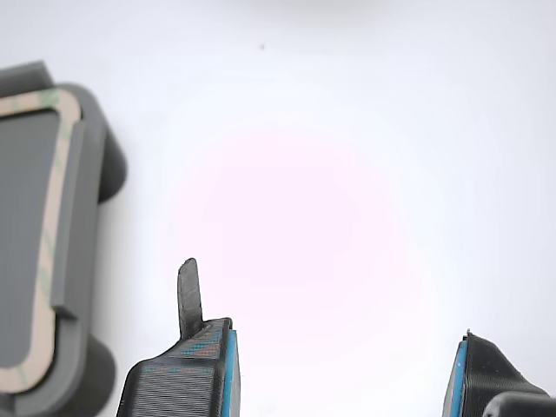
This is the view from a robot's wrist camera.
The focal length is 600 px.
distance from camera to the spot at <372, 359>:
0.274 m
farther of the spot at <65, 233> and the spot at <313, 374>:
The spot at <313, 374>
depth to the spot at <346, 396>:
0.267 m
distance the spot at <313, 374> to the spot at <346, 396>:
0.019 m
